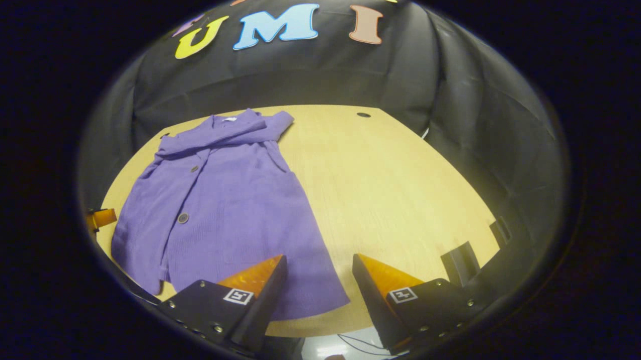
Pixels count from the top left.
The depth of the spot at (254, 105) is 58.6 centimetres.
The range from the camera to the spot at (278, 124) is 36.6 centimetres.
The camera sees the spot at (260, 236) at a depth of 17.3 centimetres.
